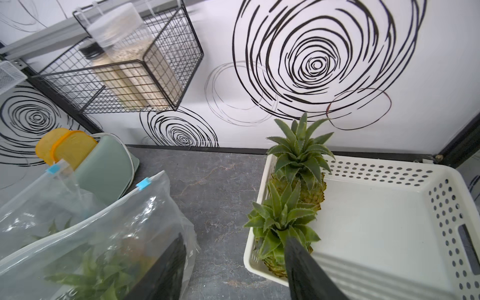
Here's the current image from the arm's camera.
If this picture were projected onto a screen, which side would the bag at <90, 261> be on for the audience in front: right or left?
left
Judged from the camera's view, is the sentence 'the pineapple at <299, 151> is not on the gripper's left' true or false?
true
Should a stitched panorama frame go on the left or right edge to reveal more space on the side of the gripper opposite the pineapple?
left
